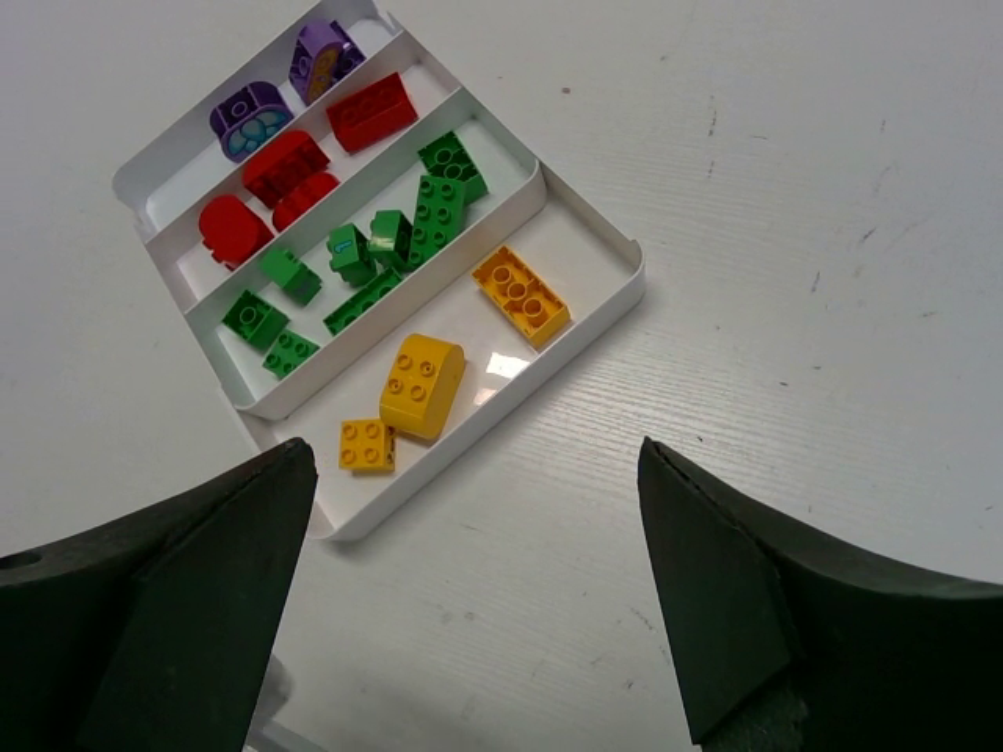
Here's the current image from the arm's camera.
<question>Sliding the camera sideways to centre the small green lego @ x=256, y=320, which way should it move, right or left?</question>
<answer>Left.</answer>
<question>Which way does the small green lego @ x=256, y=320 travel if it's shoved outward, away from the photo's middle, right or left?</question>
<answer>Left.</answer>
